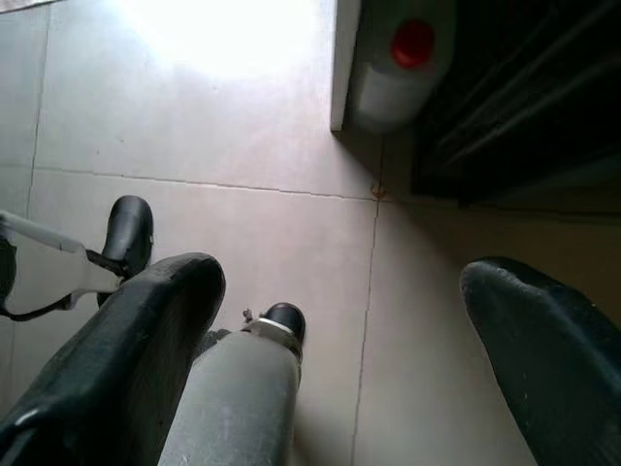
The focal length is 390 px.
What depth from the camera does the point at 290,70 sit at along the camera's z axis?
62.4 cm

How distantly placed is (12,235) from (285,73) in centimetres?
44.7

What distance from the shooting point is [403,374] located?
61.2cm

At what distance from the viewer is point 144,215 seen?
0.621m

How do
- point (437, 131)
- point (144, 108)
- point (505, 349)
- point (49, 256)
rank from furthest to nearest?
point (144, 108) → point (437, 131) → point (49, 256) → point (505, 349)

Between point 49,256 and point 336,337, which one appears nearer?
point 49,256

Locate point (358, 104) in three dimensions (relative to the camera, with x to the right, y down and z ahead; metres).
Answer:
(0.067, -0.179, 0.558)

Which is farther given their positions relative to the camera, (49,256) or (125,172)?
(125,172)

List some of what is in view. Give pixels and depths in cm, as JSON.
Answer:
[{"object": "red-capped jug", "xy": [393, 73], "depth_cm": 43.2}]

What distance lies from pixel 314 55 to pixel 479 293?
0.601m

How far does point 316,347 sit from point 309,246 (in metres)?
0.160

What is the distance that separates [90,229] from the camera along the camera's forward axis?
0.654 meters

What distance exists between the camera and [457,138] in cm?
45.2

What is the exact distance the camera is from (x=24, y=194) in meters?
0.667

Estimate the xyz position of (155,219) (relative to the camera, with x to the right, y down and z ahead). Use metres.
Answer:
(-0.257, -0.016, 0.642)

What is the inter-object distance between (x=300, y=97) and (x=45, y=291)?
17.31 inches

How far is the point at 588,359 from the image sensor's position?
61 mm

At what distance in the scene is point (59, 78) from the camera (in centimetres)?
65.7
